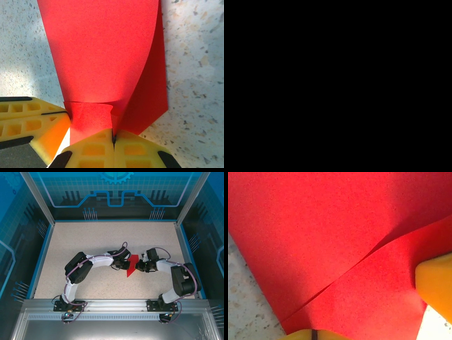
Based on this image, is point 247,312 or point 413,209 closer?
point 247,312

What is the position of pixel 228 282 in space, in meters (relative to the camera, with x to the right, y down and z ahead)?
(-0.040, 0.010, 0.081)

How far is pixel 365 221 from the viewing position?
0.352ft

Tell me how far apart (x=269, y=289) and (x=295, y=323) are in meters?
0.019

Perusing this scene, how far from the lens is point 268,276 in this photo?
0.088m

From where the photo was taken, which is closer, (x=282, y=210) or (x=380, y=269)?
(x=282, y=210)

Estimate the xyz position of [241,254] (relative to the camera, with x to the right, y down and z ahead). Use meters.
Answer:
(-0.036, 0.000, 0.083)

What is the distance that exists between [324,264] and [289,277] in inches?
0.62

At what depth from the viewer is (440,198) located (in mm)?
126

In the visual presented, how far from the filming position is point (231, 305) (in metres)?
0.083

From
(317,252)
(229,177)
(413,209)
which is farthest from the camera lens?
(413,209)

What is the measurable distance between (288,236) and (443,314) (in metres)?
0.070

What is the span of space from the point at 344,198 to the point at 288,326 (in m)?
0.058

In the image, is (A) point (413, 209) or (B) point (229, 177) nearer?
(B) point (229, 177)

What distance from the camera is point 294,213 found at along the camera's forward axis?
0.299 ft

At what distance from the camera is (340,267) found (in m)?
0.103

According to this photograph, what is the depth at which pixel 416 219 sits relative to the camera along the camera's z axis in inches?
4.72

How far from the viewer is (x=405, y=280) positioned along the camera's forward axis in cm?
11.6

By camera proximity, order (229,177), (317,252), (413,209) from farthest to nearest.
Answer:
(413,209) → (317,252) → (229,177)

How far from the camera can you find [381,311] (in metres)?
0.113

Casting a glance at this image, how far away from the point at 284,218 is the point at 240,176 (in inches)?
0.84

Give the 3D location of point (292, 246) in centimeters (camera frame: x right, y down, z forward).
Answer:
(-1.9, -0.4, 9.2)
